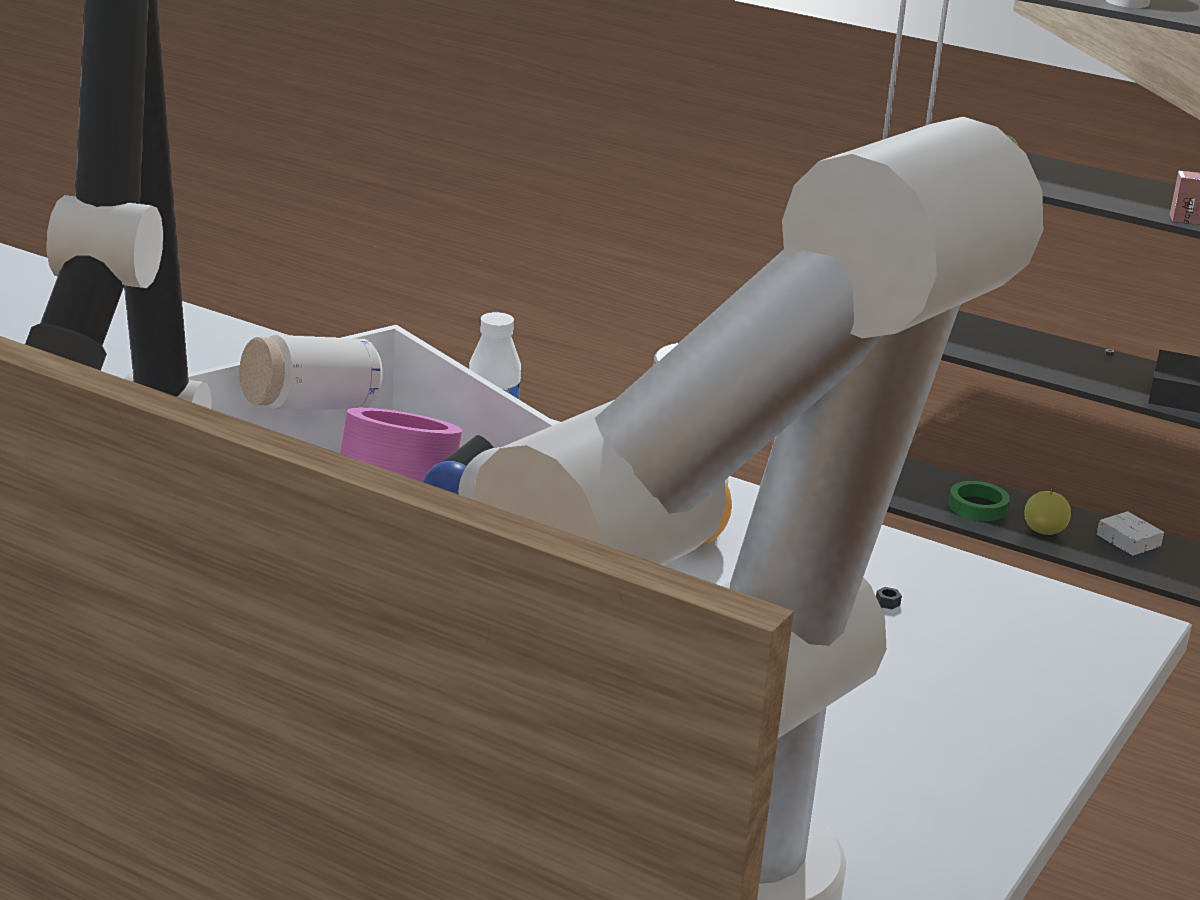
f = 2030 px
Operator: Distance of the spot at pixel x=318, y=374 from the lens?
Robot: 1.79 meters.
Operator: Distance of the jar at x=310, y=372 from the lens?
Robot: 1.78 meters.
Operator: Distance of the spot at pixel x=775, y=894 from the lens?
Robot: 1.33 meters.
